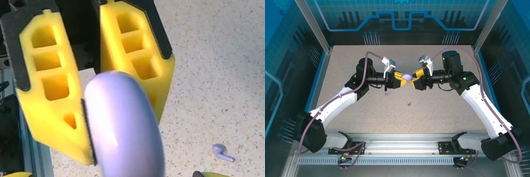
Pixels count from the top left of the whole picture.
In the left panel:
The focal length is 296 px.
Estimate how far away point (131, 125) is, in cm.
9.5
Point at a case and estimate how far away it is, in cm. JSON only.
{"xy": [125, 136], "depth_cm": 9.3}
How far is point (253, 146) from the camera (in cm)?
40.9
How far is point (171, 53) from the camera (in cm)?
12.9
